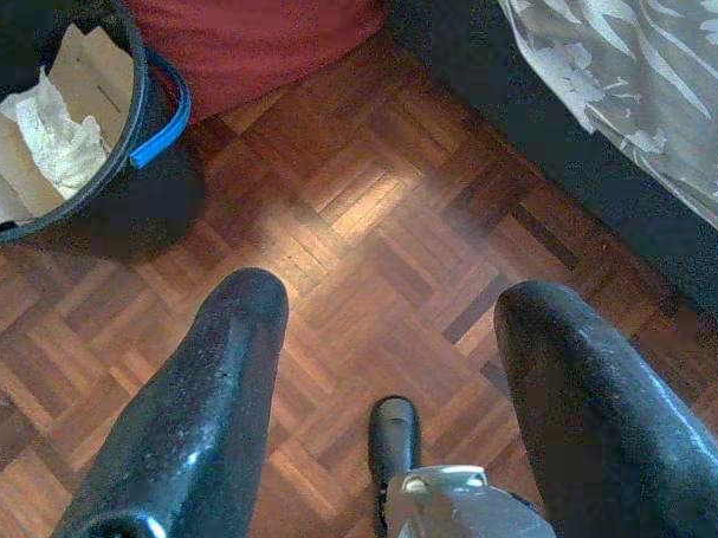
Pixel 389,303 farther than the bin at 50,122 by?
13.1 centimetres
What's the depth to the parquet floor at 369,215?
70.3 centimetres
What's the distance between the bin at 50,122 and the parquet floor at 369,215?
41.0 centimetres
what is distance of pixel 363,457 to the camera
65.4 centimetres
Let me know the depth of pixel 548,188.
70.3 centimetres
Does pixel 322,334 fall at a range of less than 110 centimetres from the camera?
Yes
